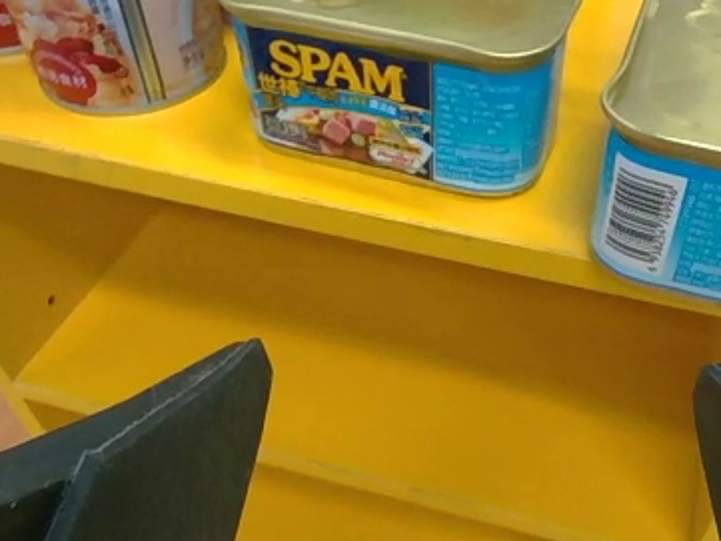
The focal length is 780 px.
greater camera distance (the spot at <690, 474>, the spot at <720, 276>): the spot at <690, 474>
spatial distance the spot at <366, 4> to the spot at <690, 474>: 244 mm
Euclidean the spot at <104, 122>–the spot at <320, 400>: 165 mm
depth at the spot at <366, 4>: 218 mm
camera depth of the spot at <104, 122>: 273 mm
